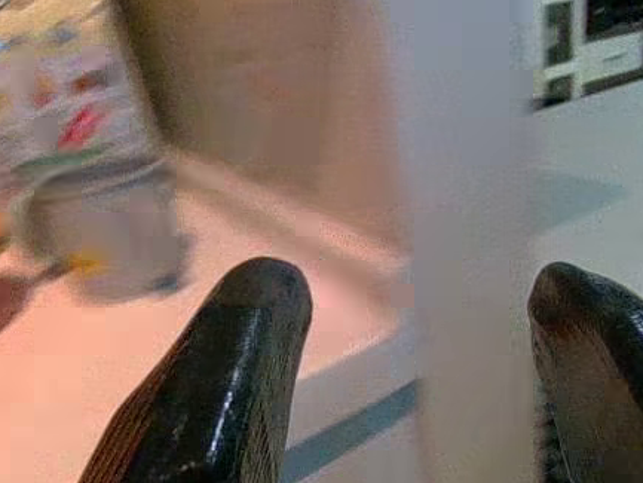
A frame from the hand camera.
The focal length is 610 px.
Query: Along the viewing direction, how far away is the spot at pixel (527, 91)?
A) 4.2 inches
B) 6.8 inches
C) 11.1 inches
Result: C) 11.1 inches
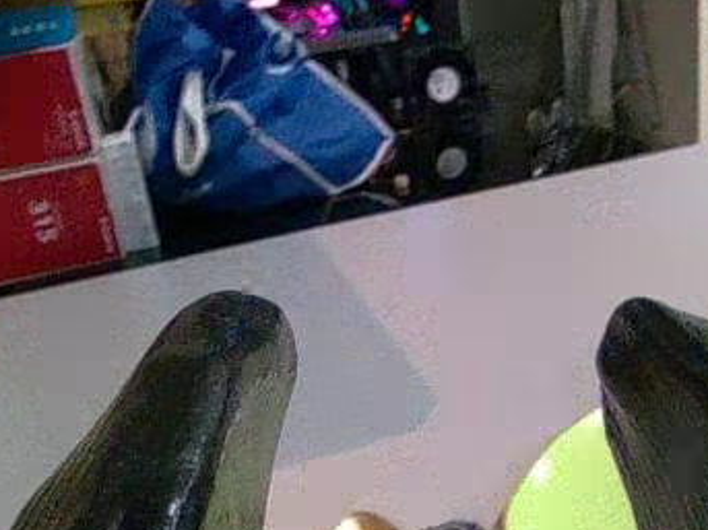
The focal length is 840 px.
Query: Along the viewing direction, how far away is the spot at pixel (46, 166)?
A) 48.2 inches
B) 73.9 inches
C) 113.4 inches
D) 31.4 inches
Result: D) 31.4 inches
